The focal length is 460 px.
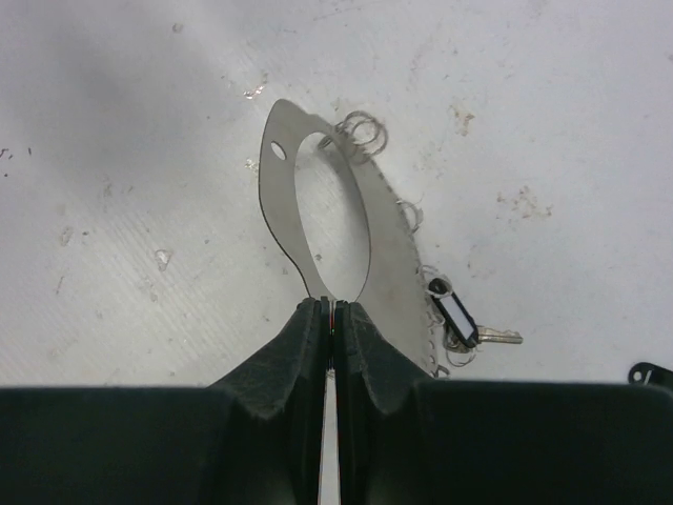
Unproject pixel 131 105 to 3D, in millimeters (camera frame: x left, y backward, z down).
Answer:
(125, -279, -90)

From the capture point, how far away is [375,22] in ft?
0.95

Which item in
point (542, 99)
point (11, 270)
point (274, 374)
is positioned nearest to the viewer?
point (274, 374)

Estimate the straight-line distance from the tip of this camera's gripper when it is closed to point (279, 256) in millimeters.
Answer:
141

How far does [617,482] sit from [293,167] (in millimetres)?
269

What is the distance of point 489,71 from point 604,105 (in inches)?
3.22

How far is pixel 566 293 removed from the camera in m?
0.30

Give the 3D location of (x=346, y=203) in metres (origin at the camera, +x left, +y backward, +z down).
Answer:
(-0.006, -0.288, -0.031)

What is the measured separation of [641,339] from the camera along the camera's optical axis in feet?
0.99

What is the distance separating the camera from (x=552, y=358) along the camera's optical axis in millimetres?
298

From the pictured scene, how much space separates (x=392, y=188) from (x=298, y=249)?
71mm

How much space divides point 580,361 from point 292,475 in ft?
0.93

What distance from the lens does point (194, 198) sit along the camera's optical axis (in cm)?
28.2

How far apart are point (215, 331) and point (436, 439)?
26.2 cm

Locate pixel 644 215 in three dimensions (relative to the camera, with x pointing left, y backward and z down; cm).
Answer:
(-20.7, -30.2, -2.5)

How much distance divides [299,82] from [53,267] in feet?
0.62

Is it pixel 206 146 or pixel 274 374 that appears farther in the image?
pixel 206 146

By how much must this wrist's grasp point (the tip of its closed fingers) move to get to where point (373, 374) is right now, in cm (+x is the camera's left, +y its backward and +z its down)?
(-0.9, 6.4, 0.5)

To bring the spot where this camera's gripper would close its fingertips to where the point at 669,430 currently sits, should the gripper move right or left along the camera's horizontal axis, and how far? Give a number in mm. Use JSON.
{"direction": "right", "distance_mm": 26}

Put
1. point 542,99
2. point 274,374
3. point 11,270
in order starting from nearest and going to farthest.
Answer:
1. point 274,374
2. point 11,270
3. point 542,99

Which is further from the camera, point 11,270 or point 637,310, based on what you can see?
point 637,310

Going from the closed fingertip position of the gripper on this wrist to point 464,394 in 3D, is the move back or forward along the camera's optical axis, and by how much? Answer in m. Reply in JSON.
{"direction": "back", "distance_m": 0.115}

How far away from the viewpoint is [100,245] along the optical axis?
278mm

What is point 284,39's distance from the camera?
11.23 inches

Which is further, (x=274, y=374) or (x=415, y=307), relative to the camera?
(x=415, y=307)

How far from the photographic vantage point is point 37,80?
0.28 metres

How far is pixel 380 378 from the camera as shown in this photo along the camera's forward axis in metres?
0.08
